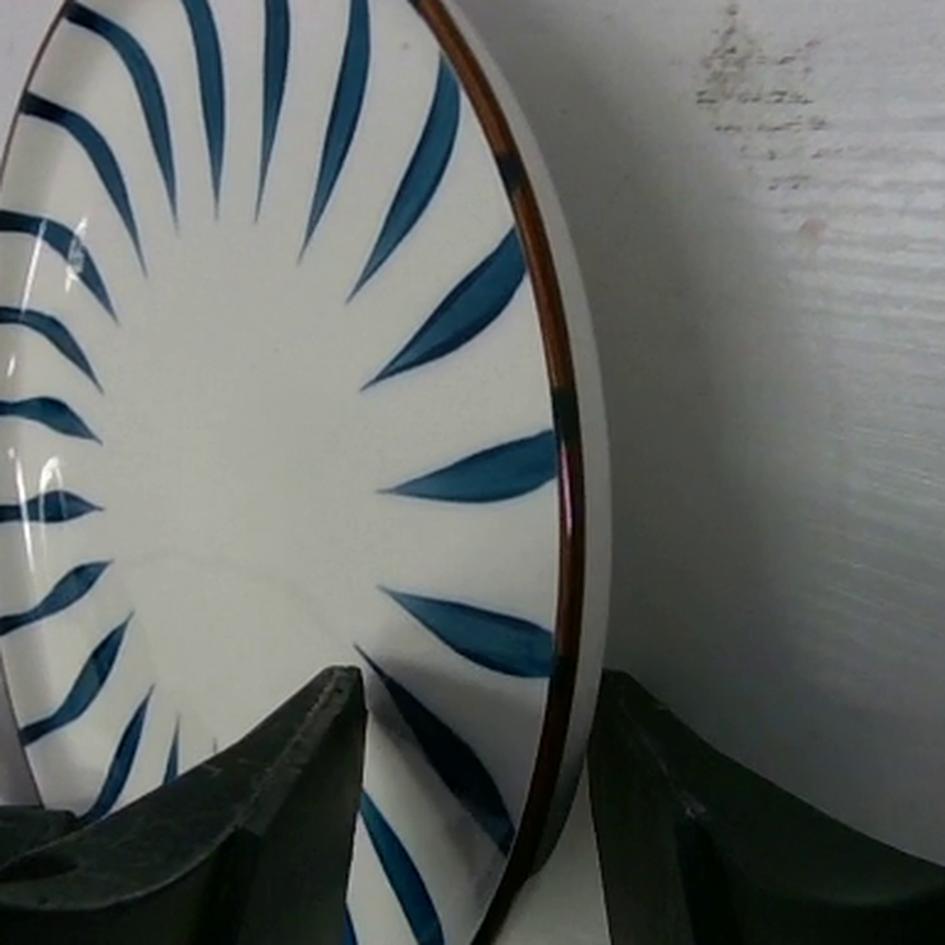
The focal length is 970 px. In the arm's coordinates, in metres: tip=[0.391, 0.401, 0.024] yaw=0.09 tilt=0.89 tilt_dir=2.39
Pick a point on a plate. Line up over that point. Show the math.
Plate: pixel (293, 433)
Spot straight below the gripper: (490, 681)
Gap right in the picture ≈ -0.050 m
Gap up in the picture ≈ 0.035 m
Picture right, in the arm's axes = (cos(yaw), sin(yaw)) = (cos(0.09), sin(0.09)) = (0.996, 0.090)
Picture up, in the arm's axes = (-sin(yaw), cos(yaw)) = (-0.090, 0.996)
Move = gap right × picture right + gap up × picture up = -0.050 × (0.996, 0.090) + 0.035 × (-0.090, 0.996) = (-0.053, 0.030) m
New position = tip + move = (0.391, 0.401) + (-0.053, 0.030) = (0.338, 0.431) m
Distance to move = √((-0.053)² + 0.030²) = 0.061 m
Lined up before moving (within 0.02 m)? 0.061 ≥ 0.02, so no
